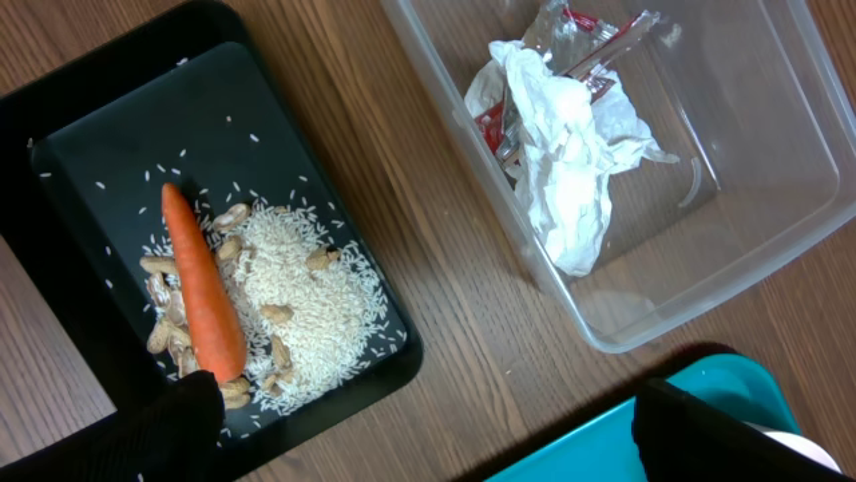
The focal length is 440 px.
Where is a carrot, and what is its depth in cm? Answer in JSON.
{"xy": [211, 319], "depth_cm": 28.1}
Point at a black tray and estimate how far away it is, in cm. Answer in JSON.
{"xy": [135, 105], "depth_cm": 29.2}
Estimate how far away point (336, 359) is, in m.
0.309
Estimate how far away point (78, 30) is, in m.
0.285
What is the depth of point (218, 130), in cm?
29.7
